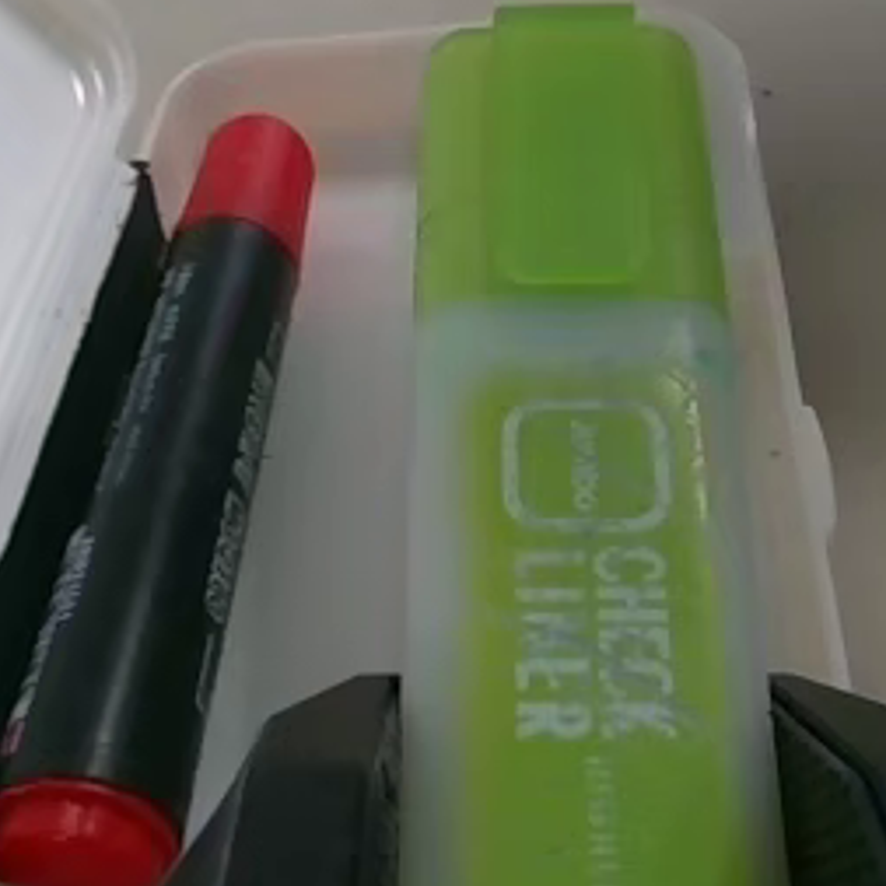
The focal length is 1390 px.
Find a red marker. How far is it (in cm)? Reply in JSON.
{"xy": [155, 597], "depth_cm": 14.2}
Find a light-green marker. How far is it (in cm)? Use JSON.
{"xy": [611, 807], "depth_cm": 8.2}
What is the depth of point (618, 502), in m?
0.091
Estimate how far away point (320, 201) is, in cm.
21.6
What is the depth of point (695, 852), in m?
0.081
